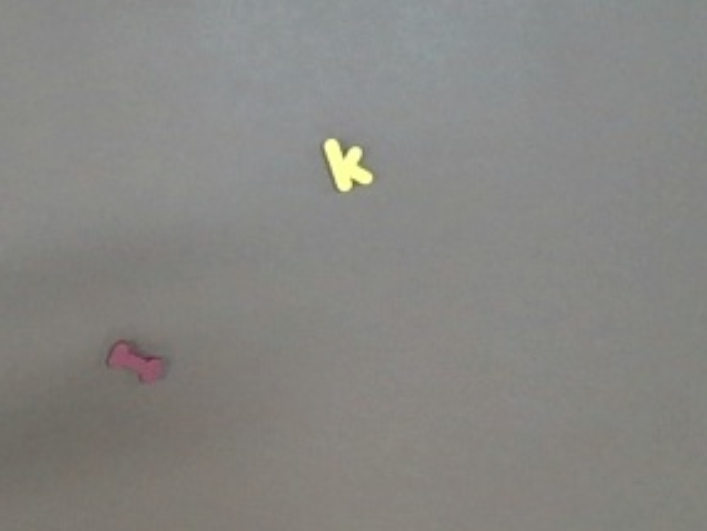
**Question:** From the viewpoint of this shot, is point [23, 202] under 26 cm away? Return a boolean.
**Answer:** False

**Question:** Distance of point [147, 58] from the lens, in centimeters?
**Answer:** 57.5 cm.

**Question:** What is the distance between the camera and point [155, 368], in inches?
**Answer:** 23.5 in.

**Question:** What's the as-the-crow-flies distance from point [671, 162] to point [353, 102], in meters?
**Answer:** 0.202 m.

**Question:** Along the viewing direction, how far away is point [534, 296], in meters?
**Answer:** 0.634 m.

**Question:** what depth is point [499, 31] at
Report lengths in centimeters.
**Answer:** 60.5 cm.

